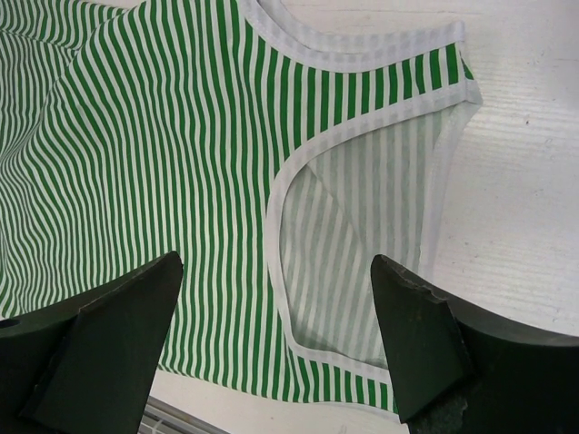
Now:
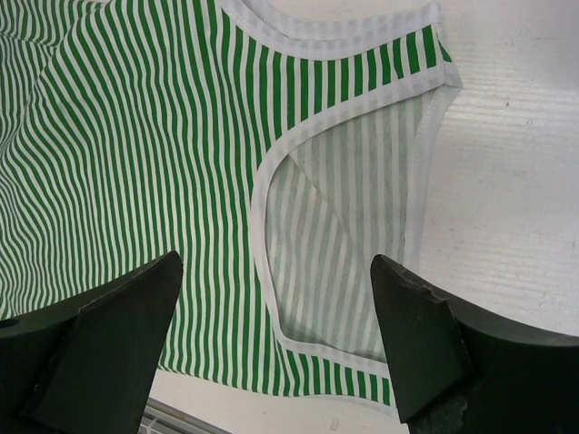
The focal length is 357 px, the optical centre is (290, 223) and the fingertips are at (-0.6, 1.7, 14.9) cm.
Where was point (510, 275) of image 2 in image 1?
[524, 290]
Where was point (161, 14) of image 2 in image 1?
[184, 23]
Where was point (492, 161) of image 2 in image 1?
[509, 177]
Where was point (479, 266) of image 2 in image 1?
[493, 280]
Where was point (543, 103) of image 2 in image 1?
[562, 122]
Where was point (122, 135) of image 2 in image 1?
[139, 139]
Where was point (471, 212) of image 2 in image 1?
[487, 227]
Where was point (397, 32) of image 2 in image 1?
[420, 48]
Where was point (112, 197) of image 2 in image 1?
[126, 200]
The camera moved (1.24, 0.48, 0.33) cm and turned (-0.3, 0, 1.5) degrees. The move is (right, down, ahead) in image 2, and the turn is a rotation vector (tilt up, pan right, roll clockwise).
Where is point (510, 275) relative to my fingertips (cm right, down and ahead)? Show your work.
In image 1: (524, 290)
Lens distortion: small, but there's too little parallax to triangulate reliably
Depth by eye ~ 22.5 cm
Right of the camera = (x - centre x) * depth / focal length = (510 - 290) * 22.5 / 357 = 13.9 cm
Down from the camera = (y - centre y) * depth / focal length = (275 - 223) * 22.5 / 357 = 3.3 cm
Offset = (right, down, depth) - fingertips = (13.9, 3.3, 22.5) - (-0.6, 1.7, 14.9) = (14.5, 1.6, 7.6) cm
If I closed now, would that point be between the fingertips? no
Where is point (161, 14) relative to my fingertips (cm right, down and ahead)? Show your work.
In image 1: (184, 23)
Lens distortion: small, but there's too little parallax to triangulate reliably
Depth by eye ~ 27.8 cm
Right of the camera ~ -10.2 cm
Down from the camera ~ -16.5 cm
Offset = (right, down, depth) - fingertips = (-10.2, -16.5, 27.8) - (-0.6, 1.7, 14.9) = (-9.6, -18.2, 12.9) cm
If I closed now, would that point be between the fingertips? no
